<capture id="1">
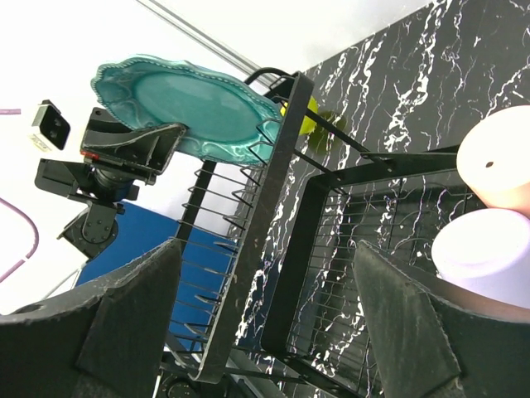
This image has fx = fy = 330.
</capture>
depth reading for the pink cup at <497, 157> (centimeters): 20.6
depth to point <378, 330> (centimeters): 11.3
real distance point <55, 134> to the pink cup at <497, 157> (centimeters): 42.8
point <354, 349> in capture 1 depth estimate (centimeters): 42.4
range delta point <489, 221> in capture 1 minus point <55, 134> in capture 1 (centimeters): -16.1
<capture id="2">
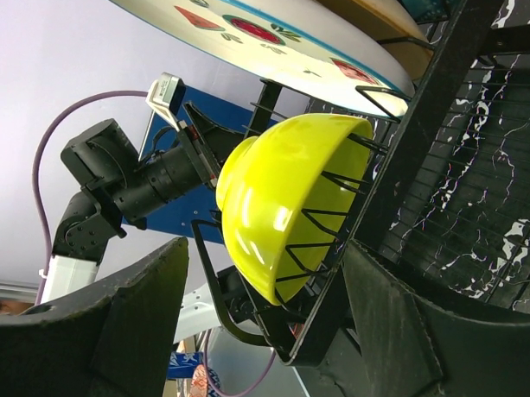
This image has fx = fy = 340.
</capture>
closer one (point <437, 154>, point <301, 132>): point <301, 132>
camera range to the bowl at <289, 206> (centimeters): 15.3
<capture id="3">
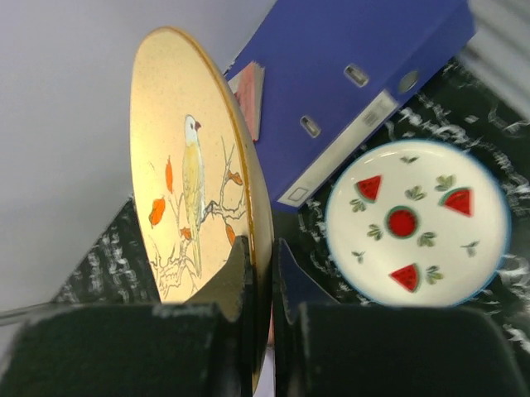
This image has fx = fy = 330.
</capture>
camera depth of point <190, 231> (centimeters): 20.7
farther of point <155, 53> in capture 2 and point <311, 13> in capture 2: point <155, 53> in capture 2
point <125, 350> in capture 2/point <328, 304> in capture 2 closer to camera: point <125, 350> in capture 2
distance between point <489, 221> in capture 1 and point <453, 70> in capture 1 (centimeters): 35.0
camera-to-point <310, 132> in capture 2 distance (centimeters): 16.6
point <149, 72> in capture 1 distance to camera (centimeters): 29.3
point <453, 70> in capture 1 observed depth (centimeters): 46.6
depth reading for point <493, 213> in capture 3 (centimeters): 34.3
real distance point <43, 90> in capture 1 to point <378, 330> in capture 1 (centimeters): 86.6
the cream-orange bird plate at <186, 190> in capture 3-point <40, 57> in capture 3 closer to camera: cream-orange bird plate at <186, 190> in capture 3
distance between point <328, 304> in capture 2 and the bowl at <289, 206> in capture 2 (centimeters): 5.0
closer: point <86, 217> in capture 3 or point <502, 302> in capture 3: point <502, 302> in capture 3
